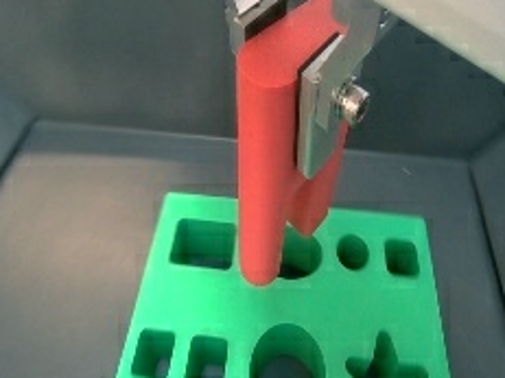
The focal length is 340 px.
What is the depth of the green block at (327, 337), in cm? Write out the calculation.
Physical size ≈ 22.9 cm
Edges: (127, 337), (442, 337)
Size in the image = 442 - 127 = 315 px
Depth = focal length × physical size / size in the image = 340 × 22.9 / 315 = 24.7 cm
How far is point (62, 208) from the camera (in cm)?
36.6
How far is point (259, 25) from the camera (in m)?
0.123
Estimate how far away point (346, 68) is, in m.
0.110
